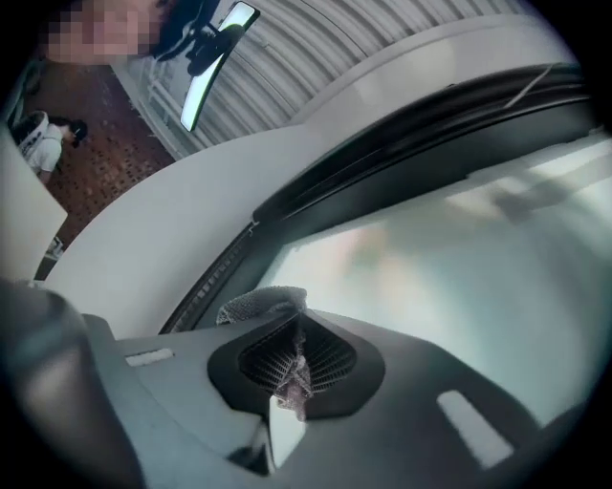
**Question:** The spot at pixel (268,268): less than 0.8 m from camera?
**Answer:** Yes.

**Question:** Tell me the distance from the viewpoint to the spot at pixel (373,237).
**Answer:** 0.180 m.

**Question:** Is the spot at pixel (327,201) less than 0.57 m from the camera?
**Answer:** Yes.

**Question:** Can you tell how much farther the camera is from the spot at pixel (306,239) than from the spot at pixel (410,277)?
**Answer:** 0.202 m.

